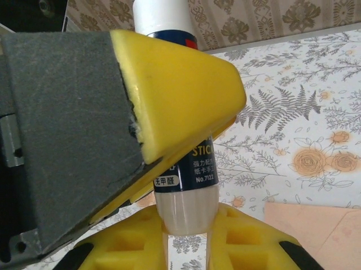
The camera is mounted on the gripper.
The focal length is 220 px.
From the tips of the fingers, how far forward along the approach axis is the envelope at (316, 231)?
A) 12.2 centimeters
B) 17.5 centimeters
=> A
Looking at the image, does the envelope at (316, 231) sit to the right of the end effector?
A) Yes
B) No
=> A
